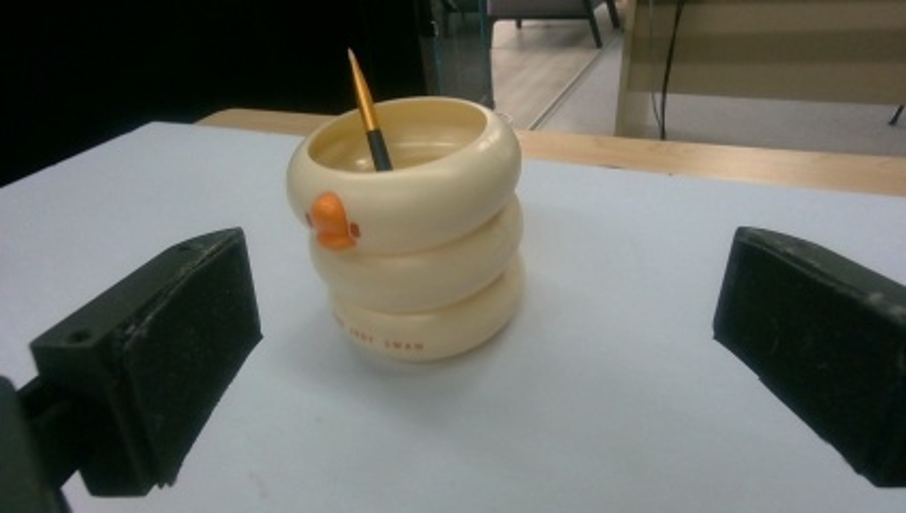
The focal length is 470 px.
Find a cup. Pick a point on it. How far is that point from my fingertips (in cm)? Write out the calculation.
Where the fingertips would meet: at (489, 283), depth ≈ 11.2 cm
Cup: at (413, 225), depth ≈ 17.3 cm
Forward = object depth − fingertip depth = 17.3 − 11.2 = 6.1 cm
Right of the fingertips ≈ -2.3 cm
Down from the fingertips ≈ -1.8 cm
Distance = √(forward² + right² + down²) = √(6.1² + (-2.3)² + (-1.8)²) = 6.8 cm
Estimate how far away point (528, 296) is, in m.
0.253
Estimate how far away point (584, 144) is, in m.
0.436
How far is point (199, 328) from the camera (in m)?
0.074
